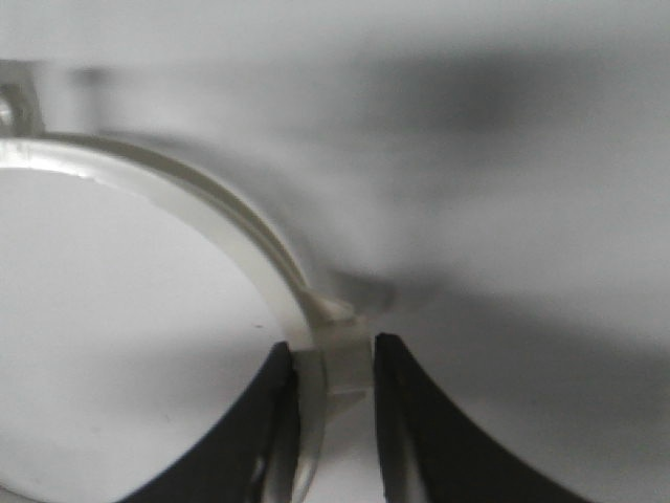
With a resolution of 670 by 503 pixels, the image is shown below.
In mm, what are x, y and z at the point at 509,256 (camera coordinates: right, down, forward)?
(47, 4, 137)

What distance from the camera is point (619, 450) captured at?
147mm

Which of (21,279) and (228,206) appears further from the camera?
(21,279)

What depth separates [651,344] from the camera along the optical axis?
5.53 inches

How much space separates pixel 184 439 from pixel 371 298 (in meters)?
0.069

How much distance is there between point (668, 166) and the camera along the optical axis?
131 mm

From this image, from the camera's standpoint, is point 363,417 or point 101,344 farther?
point 101,344

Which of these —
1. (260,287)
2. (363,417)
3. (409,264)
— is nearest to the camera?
(363,417)

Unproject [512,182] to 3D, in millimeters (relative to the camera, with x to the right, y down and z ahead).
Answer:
(47, -15, 134)

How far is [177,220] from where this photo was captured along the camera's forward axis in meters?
0.139

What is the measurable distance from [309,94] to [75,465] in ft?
0.420

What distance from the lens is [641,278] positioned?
0.450 ft

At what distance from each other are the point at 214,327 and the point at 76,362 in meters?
0.041

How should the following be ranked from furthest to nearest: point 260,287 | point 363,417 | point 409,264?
1. point 409,264
2. point 260,287
3. point 363,417

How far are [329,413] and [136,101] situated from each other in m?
0.094

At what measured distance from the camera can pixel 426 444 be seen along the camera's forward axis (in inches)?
2.84

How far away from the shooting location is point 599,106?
0.424 feet

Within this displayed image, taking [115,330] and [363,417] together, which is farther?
[115,330]

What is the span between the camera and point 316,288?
5.55 inches

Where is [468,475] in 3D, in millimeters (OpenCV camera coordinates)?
(17, 29, 65)

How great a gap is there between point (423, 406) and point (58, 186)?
11.1cm

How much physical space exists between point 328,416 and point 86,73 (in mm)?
105

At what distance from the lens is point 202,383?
148mm
